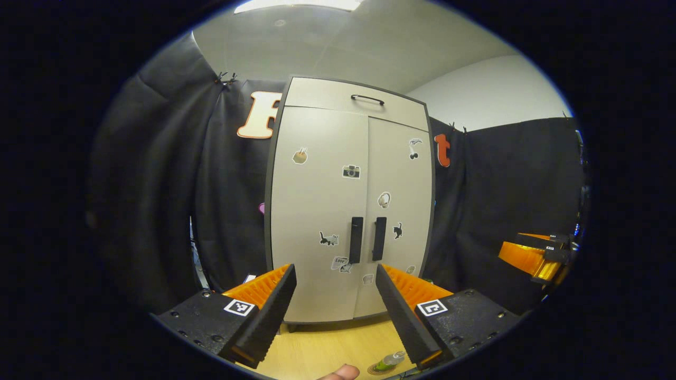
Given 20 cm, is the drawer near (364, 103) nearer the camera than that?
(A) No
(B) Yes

A

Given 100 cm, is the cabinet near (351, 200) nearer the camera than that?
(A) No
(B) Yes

B

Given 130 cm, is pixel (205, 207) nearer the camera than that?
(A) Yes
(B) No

A

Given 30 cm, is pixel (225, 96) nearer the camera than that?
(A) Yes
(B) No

B

